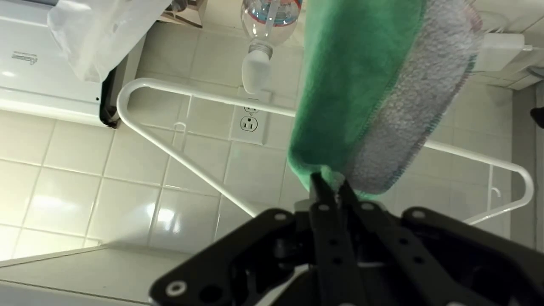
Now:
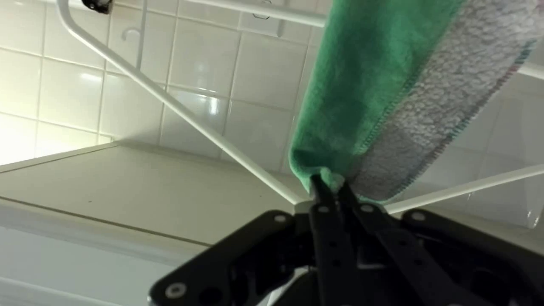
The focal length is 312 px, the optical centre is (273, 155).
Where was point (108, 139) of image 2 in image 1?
[95, 243]
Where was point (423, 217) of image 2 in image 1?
on the gripper
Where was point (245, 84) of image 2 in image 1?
[234, 184]
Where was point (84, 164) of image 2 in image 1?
[80, 261]
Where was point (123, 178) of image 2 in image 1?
[122, 271]
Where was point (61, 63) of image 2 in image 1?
[60, 171]
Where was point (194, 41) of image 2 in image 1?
[190, 150]
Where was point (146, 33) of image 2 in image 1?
[146, 144]
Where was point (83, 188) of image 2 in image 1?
[88, 277]
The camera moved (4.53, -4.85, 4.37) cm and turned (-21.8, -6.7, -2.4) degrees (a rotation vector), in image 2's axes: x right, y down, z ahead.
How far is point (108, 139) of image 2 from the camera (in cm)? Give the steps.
Match in image 1: (95, 243)
Lens distortion: small
Corrected for the turn = (95, 243) rotated by (21.8, 6.7, 2.4) degrees = (144, 114)
Shift in x = 144 − 108 = 36 px
Pixels from centre = 144 − 273 = -129 px
Depth = (focal length × move right − pixels from centre × move ahead) / shift = (312 × 4.53 − (-129) × 4.37) / 36 = (1413.36 − (-563.73)) / 36 = 1977.09 / 36 = 54.9 cm
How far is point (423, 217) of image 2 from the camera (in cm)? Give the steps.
Match in image 1: it moves with the camera, so can't triangulate
Depth by eye ≈ 11.7 cm
